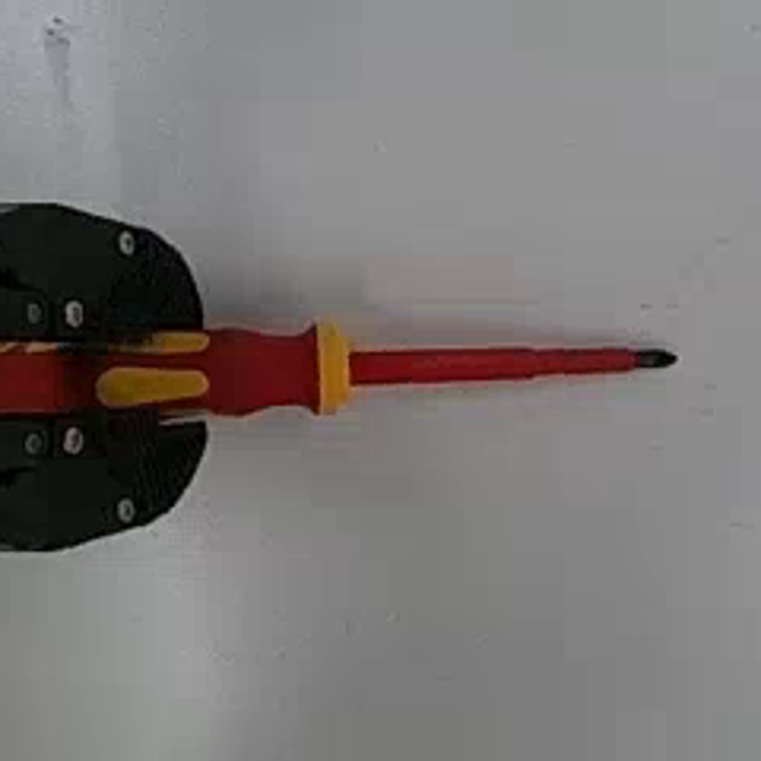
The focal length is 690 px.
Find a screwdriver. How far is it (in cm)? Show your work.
Location: (229, 372)
Edges: (304, 334), (304, 407)
Size in pixels = 407 - 334 = 73 px
True size ≈ 1.9 cm
Depth = focal length × true size / size in pixels = 690 × 1.9 / 73 = 18.0 cm
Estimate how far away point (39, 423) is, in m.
0.13
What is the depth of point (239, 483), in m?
0.20
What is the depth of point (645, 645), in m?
0.23
